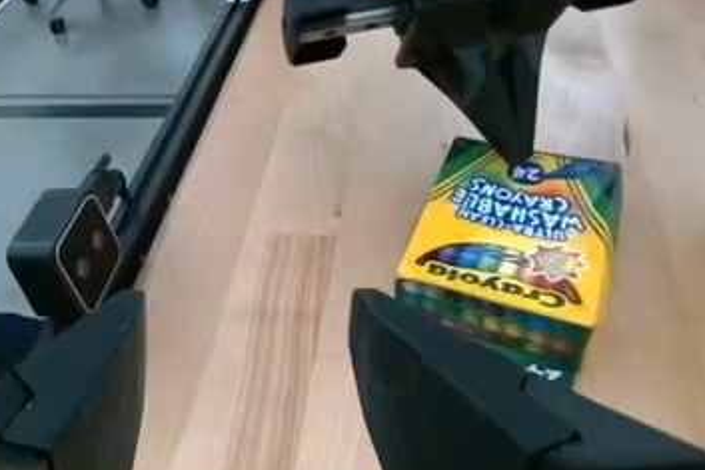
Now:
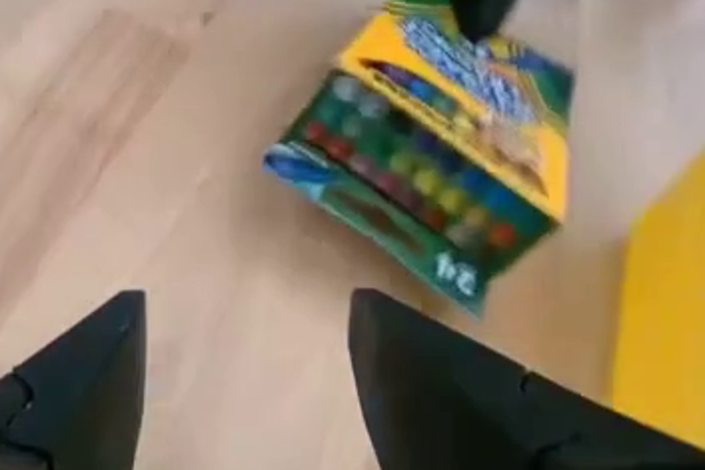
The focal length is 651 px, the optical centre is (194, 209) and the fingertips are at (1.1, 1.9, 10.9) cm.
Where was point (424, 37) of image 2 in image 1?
[474, 196]
